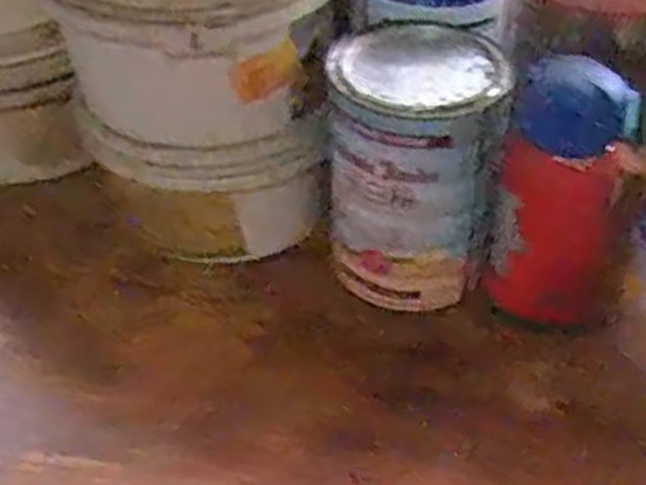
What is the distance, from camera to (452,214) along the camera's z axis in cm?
60.2

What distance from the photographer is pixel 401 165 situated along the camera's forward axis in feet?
1.87

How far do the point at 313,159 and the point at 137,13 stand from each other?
0.17 metres

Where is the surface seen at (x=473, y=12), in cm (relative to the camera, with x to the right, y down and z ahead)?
(11.5, -17.2, 65.0)

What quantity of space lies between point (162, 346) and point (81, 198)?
0.516 ft

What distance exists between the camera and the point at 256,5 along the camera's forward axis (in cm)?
56.3

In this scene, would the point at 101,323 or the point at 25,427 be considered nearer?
the point at 25,427

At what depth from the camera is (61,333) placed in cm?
65.1

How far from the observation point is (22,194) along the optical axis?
29.69 inches

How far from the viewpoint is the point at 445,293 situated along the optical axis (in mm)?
637

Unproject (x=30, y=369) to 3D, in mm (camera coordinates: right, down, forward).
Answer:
(-198, 90, 629)

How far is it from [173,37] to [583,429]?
0.38m

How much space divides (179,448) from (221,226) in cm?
18.8

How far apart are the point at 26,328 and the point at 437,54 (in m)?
0.35

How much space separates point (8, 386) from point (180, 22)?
0.27 meters

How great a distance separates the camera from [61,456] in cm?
57.2

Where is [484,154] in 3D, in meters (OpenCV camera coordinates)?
(0.110, -0.059, 0.579)

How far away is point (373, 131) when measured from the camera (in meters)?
0.57

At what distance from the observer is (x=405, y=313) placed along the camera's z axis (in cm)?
66.2
